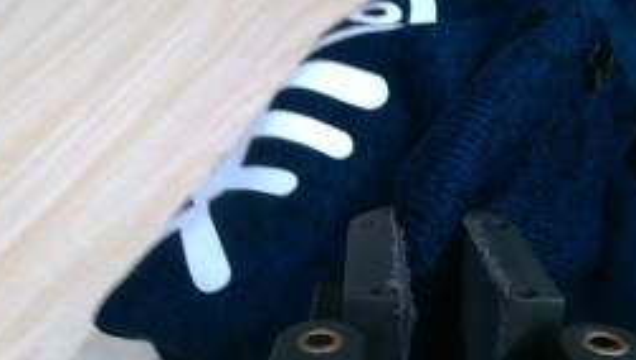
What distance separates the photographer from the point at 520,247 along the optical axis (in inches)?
3.43

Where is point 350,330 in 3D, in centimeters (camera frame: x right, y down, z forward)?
(0.5, 2.1, 7.3)

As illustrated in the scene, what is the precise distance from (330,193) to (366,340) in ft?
0.25

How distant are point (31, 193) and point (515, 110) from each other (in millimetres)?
173

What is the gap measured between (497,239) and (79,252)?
154 millimetres

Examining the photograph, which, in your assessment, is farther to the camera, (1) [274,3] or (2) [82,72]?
(1) [274,3]

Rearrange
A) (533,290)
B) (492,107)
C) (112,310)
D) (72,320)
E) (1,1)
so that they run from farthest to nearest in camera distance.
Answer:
(1,1)
(72,320)
(112,310)
(492,107)
(533,290)

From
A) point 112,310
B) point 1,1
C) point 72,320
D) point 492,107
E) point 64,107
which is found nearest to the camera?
point 492,107

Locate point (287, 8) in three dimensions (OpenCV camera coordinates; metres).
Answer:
(-0.013, -0.080, 0.268)

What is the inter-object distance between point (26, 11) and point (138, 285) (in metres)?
0.18

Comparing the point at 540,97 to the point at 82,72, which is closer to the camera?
the point at 540,97

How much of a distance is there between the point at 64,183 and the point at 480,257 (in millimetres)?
171

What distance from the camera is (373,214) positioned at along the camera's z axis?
11.3 centimetres

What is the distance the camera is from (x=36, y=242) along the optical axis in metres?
0.20

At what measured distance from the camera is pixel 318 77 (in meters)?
0.18

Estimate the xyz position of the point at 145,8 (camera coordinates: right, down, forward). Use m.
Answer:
(-0.077, -0.077, 0.265)

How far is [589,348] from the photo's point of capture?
6.6 centimetres

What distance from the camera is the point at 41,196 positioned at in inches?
8.18

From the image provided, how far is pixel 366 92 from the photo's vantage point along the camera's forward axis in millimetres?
173

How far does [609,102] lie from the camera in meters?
0.15

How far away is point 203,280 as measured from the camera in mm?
133

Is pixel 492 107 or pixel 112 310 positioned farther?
pixel 112 310

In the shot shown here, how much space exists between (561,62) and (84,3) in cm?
21.9
